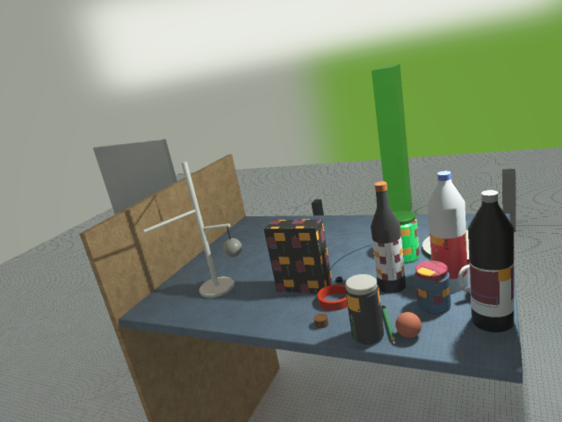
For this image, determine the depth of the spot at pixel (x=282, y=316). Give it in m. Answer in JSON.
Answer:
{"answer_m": 1.164}
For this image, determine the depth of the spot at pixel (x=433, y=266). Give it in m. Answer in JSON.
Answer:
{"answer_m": 1.053}
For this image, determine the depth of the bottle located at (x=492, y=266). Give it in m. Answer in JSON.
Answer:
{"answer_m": 0.903}
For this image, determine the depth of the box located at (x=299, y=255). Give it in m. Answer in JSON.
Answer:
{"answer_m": 1.216}
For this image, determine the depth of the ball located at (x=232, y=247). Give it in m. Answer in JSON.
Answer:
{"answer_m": 1.284}
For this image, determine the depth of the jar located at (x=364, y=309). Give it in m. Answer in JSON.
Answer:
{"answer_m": 0.958}
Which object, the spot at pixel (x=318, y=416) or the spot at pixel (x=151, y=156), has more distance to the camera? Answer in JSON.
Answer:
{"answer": "spot at pixel (x=151, y=156)"}
